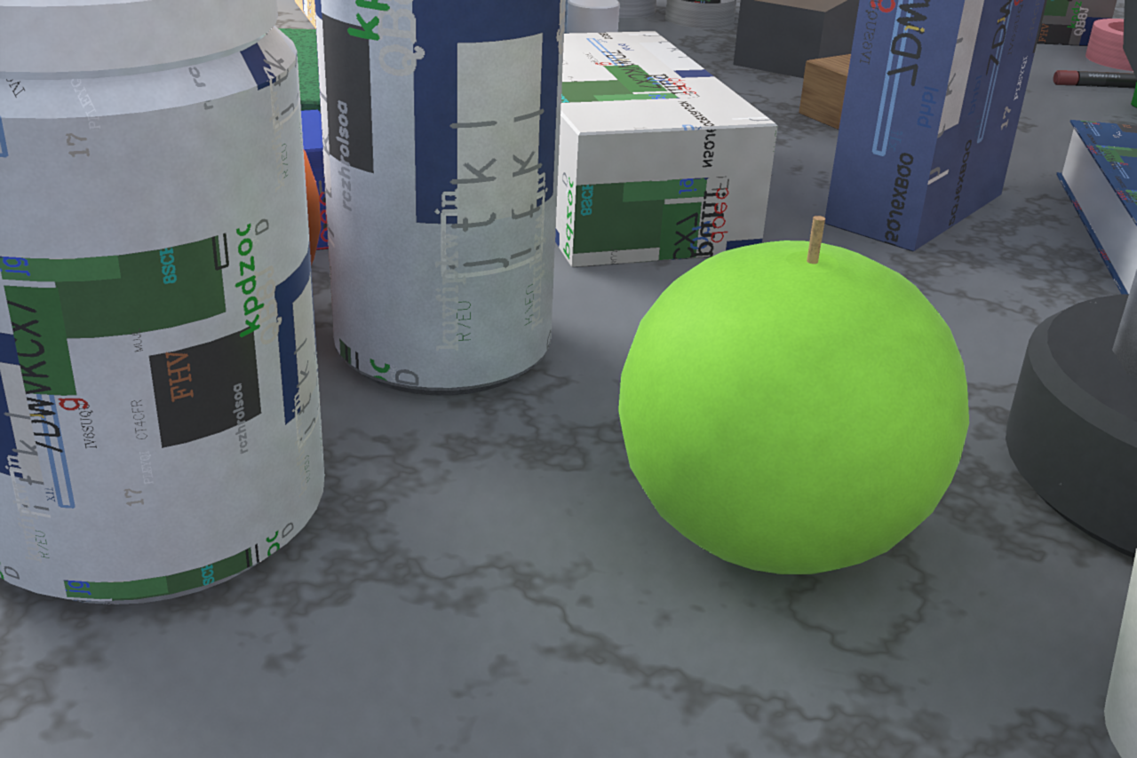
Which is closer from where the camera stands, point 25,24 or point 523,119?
point 25,24

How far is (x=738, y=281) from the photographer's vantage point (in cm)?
26.3

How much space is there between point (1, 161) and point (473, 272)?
0.14 m

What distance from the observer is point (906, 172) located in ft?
1.47

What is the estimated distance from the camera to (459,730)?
0.24 m

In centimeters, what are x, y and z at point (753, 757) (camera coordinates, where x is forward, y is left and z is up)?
(23.9, -3.6, -7.4)

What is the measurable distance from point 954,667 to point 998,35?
0.900ft

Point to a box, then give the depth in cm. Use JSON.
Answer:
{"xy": [655, 155], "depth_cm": 42.0}

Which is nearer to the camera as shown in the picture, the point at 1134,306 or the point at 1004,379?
the point at 1134,306

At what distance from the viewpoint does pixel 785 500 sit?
9.88 inches

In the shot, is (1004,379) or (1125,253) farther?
(1125,253)

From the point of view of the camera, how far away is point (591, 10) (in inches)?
26.40

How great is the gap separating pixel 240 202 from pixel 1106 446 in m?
0.21

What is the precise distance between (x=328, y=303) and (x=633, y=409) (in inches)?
6.42

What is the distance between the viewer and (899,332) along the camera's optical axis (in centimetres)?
25.4

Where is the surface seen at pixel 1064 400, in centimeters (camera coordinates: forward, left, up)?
(30.3, -12.3, -0.5)

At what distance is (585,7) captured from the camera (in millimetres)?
671

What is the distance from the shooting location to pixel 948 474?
0.27 metres
